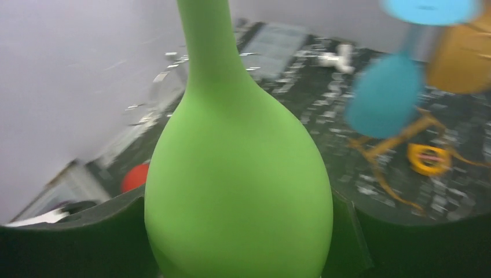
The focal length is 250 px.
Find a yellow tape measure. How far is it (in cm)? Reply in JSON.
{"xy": [430, 159], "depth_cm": 47.1}
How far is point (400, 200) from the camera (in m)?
0.460
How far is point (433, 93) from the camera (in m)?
0.566
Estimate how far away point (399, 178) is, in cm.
48.2
